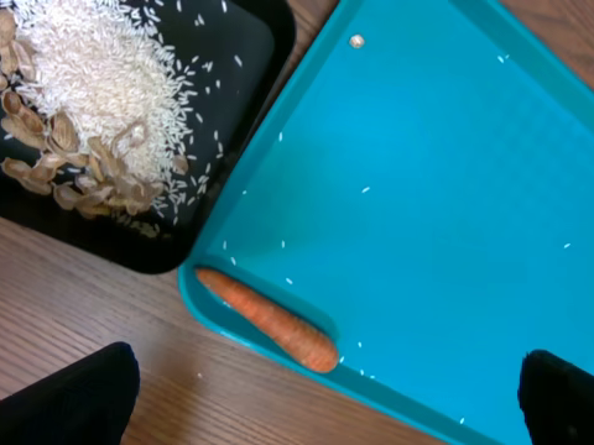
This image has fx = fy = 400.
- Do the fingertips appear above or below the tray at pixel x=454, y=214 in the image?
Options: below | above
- below
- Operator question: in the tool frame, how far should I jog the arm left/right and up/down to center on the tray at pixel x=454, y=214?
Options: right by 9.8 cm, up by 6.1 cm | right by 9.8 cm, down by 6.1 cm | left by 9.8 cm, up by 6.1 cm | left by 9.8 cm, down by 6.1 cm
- right by 9.8 cm, down by 6.1 cm
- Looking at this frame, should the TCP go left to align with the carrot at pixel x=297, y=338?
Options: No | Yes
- Yes
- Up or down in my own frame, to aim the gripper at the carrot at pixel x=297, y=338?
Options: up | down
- down
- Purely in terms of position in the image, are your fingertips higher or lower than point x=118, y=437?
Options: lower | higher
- higher
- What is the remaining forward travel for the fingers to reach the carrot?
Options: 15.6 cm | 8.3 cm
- 15.6 cm
